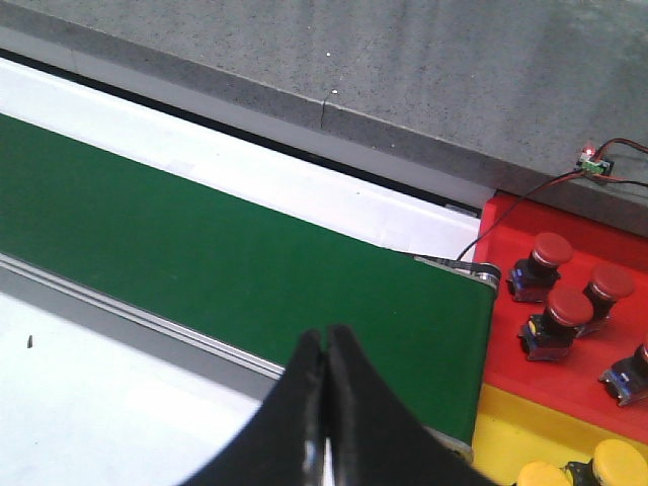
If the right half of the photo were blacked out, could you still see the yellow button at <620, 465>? no
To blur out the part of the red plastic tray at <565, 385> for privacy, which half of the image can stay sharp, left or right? left
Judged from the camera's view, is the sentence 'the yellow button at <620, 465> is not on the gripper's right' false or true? false
